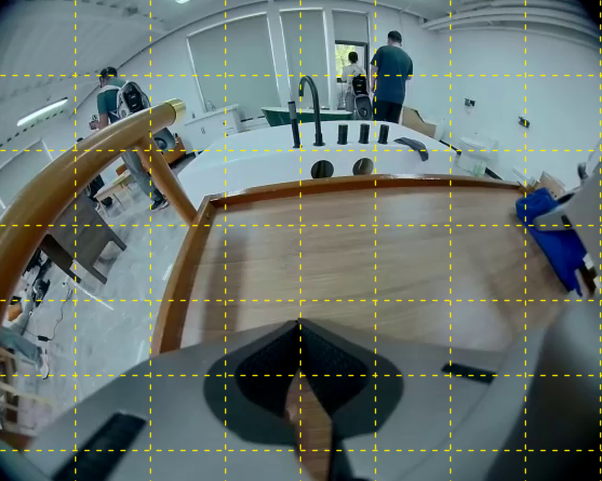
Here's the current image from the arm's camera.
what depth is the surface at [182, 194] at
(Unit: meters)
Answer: Roughly 0.155 metres
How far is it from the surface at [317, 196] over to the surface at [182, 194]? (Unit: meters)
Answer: Roughly 0.159 metres
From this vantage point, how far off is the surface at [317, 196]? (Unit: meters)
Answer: Roughly 0.198 metres
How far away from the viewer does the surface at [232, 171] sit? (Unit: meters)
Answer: Roughly 0.679 metres
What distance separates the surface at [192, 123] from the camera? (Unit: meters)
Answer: Roughly 2.276 metres
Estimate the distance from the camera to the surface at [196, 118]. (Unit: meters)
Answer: Roughly 2.222 metres
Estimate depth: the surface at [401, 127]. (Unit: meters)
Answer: Roughly 1.000 metres
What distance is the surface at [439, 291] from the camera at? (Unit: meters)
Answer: Roughly 0.113 metres
